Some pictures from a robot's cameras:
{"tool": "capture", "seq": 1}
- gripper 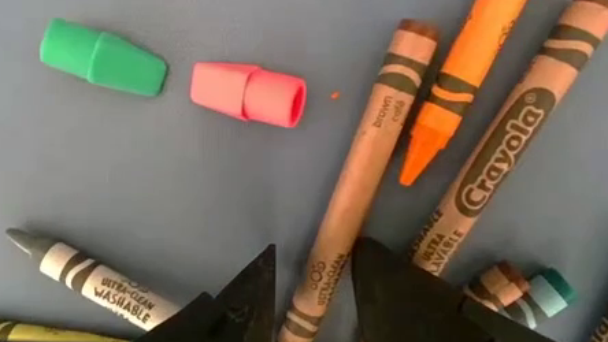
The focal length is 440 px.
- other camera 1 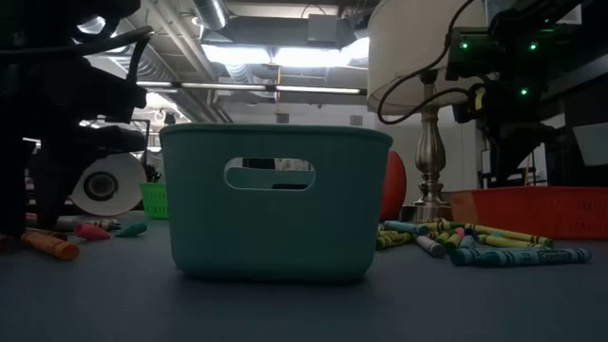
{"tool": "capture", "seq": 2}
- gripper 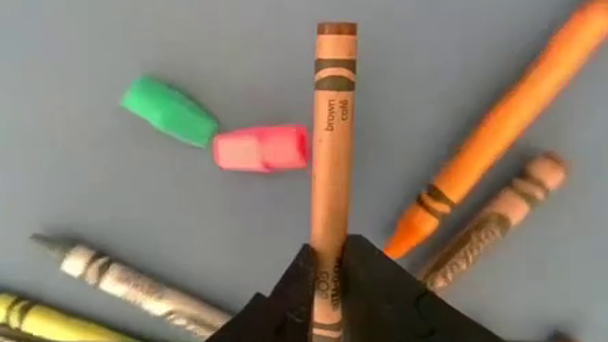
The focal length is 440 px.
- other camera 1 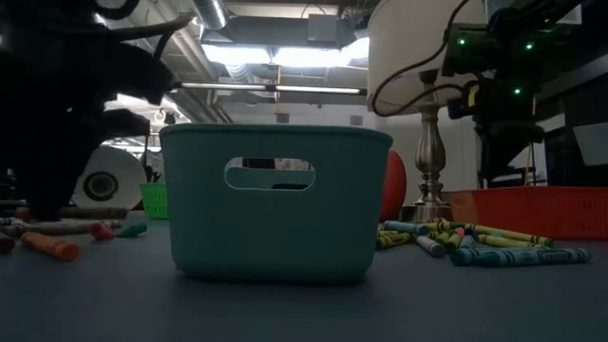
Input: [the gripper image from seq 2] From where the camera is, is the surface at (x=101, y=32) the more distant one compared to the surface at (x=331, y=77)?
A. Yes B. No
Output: A.
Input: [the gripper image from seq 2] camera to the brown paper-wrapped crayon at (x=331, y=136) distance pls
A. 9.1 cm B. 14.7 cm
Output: A.
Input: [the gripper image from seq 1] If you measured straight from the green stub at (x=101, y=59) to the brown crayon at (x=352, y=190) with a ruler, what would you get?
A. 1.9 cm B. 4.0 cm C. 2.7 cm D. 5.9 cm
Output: D.
